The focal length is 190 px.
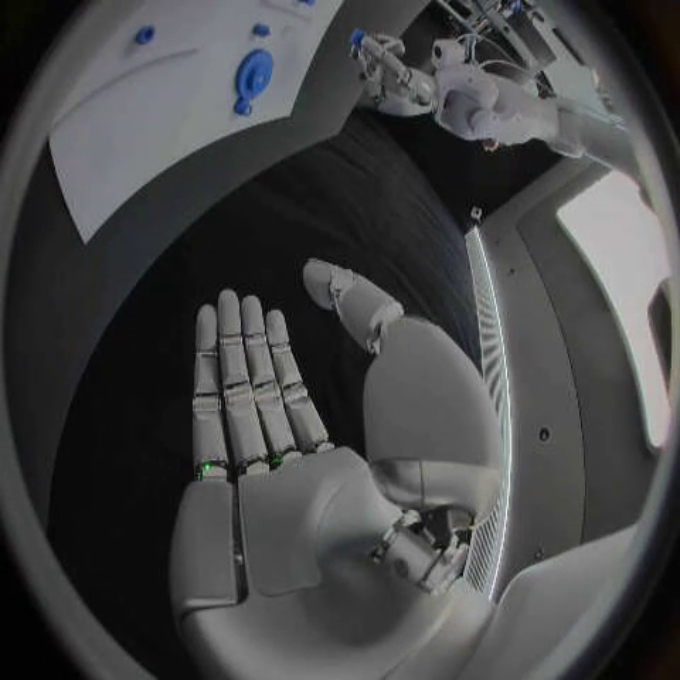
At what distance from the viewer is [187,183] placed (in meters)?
0.188

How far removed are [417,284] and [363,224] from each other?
1.626 ft

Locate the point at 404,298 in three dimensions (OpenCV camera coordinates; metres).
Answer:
(0.434, -0.208, 1.128)

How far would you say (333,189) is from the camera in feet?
3.512

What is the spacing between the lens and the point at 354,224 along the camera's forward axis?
1.075 metres

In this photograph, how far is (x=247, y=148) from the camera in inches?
10.16

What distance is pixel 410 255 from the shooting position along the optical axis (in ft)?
4.218

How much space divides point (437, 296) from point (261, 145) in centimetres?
141.1

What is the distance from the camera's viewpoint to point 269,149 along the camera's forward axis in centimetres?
32.6

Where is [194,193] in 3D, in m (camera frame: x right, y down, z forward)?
(-0.217, -0.183, 0.216)

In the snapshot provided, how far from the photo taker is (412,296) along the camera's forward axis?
3.869 feet

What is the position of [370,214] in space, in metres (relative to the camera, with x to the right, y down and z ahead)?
(0.243, -0.680, 1.175)

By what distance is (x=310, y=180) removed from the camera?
99.9 cm

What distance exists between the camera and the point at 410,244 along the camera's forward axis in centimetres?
132.5
